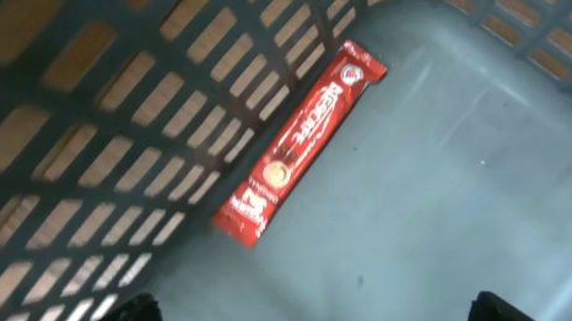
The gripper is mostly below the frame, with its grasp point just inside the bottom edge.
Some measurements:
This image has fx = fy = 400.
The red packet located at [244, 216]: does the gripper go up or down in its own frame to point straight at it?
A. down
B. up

A.

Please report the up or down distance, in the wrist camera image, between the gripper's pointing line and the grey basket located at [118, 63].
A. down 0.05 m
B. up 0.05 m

B.

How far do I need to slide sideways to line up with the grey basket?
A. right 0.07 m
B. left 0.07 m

B.

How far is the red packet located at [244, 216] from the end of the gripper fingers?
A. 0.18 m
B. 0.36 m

A.

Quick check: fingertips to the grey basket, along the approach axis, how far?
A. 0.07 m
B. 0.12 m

A.

